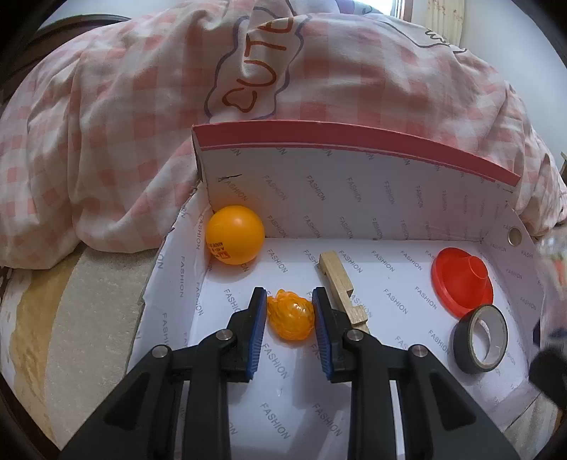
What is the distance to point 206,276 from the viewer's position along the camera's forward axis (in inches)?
5.57

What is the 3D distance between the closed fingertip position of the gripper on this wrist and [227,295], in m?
0.039

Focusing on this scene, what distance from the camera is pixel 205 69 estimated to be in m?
0.110

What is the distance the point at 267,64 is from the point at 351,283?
0.168 m

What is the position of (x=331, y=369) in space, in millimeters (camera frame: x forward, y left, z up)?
(65, -15, -47)

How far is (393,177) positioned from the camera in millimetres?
129

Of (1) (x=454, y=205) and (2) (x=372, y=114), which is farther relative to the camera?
(1) (x=454, y=205)

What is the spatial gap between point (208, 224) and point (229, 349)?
8.1 centimetres

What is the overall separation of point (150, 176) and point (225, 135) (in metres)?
0.067

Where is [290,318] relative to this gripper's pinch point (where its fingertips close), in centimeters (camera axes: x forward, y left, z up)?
(-2.3, -0.1, -0.8)

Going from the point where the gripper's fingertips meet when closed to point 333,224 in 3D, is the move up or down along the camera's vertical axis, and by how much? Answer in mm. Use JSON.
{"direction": "up", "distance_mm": 44}

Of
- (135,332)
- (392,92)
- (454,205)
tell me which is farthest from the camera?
(454,205)

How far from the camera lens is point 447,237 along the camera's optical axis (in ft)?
0.553

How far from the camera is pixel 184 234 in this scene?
11.2 cm

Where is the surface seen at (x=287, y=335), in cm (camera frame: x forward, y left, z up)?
(11.0, 0.0, -5.4)

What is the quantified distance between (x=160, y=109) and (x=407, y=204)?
190 millimetres

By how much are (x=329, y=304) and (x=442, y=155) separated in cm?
12.2

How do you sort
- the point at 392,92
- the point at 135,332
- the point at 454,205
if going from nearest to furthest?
the point at 135,332 → the point at 392,92 → the point at 454,205

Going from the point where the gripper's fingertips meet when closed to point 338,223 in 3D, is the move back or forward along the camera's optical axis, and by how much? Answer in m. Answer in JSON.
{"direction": "forward", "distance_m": 0.030}

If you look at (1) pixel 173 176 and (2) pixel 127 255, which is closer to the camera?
(1) pixel 173 176

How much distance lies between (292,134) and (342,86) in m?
0.051

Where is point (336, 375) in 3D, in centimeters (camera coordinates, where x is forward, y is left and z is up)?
(6.4, -1.7, -4.9)

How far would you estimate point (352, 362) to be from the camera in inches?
2.63

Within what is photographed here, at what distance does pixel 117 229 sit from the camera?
12.8cm

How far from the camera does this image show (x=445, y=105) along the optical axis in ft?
0.371

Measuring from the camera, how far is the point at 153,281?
80 mm

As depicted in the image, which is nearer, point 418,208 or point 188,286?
point 188,286
